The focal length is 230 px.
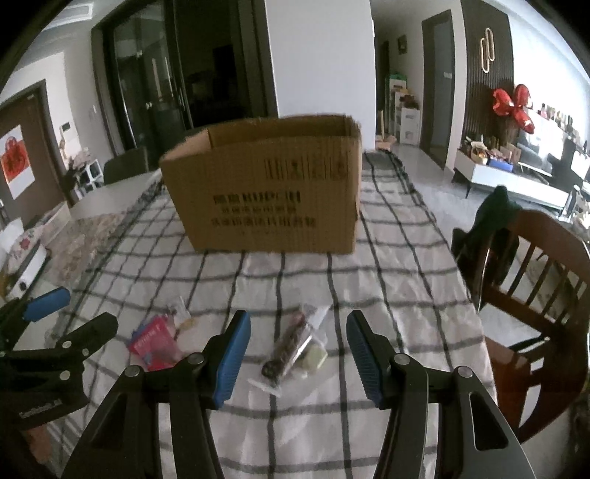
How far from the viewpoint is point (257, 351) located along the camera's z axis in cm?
20.4

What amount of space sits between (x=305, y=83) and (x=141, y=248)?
1.26 m

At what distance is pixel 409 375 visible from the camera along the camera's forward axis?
0.207 ft

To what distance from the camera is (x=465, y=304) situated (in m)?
0.20

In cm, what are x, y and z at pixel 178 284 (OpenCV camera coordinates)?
(-16.4, 4.2, 27.7)

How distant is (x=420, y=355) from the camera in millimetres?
179

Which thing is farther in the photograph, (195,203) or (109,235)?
(109,235)

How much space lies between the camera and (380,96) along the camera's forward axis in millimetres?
3045

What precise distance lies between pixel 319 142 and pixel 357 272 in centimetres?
15.5

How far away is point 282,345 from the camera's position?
0.20 metres

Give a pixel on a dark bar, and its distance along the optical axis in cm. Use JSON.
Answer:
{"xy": [295, 344], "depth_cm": 19.3}

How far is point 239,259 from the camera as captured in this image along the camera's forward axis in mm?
301

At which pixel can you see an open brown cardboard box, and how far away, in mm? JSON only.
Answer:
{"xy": [266, 184], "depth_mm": 229}

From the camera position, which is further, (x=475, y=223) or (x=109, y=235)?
(x=109, y=235)

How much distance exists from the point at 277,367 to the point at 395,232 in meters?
0.25

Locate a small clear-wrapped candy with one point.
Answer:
(181,313)

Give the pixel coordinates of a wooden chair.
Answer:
(556, 243)

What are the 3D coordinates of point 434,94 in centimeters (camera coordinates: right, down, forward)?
(187.0, -220.4, 213.0)

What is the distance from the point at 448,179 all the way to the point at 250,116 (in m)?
2.11

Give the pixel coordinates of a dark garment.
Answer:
(494, 217)

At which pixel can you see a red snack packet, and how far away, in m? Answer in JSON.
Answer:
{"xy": [155, 344], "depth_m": 0.185}

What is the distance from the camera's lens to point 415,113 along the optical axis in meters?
2.57

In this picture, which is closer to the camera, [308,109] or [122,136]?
[308,109]
